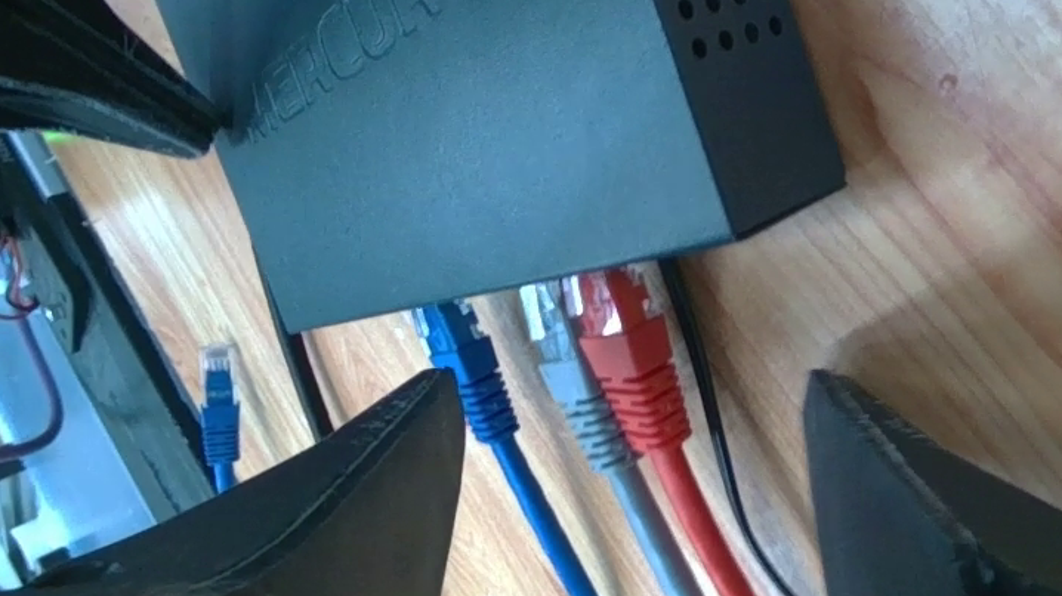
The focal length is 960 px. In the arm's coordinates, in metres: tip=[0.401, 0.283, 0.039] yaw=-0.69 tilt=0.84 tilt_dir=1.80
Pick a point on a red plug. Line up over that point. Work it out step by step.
Red plug: at (630, 348)
Spot straight below the gripper: (659, 375)
Error right in the image ≈ -0.004 m
Error up in the image ≈ 0.005 m
Image right, in the arm's axes = (cos(yaw), sin(yaw)) = (cos(-0.69), sin(-0.69)) = (0.771, -0.637)
Image up, in the arm's axes = (-sin(yaw), cos(yaw)) = (0.637, 0.771)
Move = error right × image right + error up × image up = -0.004 × (0.771, -0.637) + 0.005 × (0.637, 0.771) = (0.000, 0.006) m
New position = tip + move = (0.401, 0.283) + (0.000, 0.006) = (0.401, 0.289) m
Length of the move = √(0.000² + 0.006²) = 0.006 m
Already lined up (within 0.02 m)? 0.006 < 0.02, so yes
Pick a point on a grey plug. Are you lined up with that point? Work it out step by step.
Grey plug: at (558, 348)
Spot straight below the gripper: (659, 375)
Error right in the image ≈ -0.021 m
Error up in the image ≈ 0.000 m
Image right, in the arm's axes = (cos(yaw), sin(yaw)) = (cos(-0.69), sin(-0.69)) = (0.771, -0.637)
Image up, in the arm's axes = (-sin(yaw), cos(yaw)) = (0.637, 0.771)
Move = error right × image right + error up × image up = -0.021 × (0.771, -0.637) + 0.000 × (0.637, 0.771) = (-0.016, 0.013) m
New position = tip + move = (0.401, 0.283) + (-0.016, 0.013) = (0.385, 0.296) m
Length of the move = √((-0.016)² + 0.013²) = 0.021 m
Lined up (within 0.02 m)? 0.021 ≥ 0.02, so no
